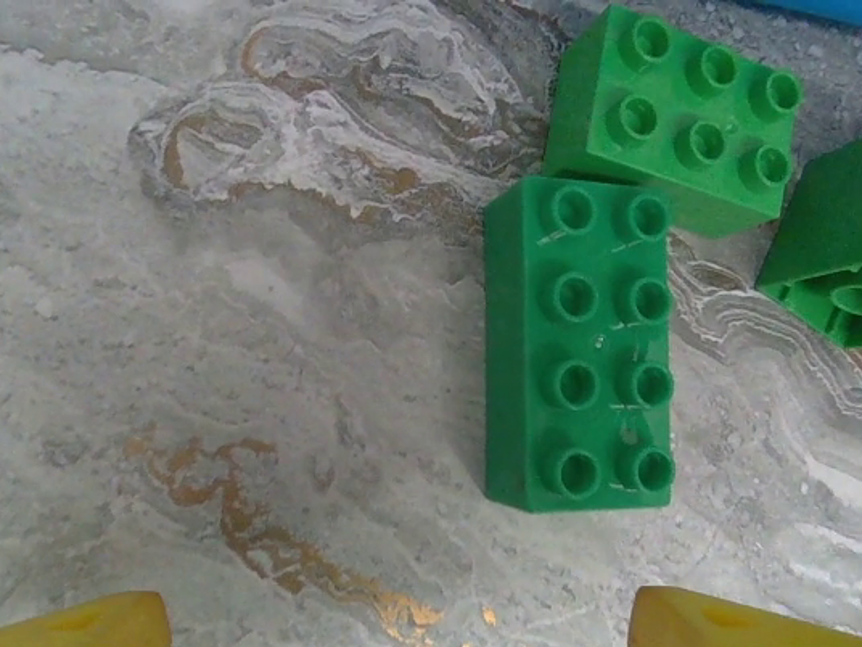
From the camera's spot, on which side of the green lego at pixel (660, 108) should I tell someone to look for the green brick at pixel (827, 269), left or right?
Right
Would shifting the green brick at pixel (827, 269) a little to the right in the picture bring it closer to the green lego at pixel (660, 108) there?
No
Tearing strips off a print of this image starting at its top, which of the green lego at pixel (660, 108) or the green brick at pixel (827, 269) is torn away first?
The green lego
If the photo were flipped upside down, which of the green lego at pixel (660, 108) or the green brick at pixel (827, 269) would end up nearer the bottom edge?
The green lego
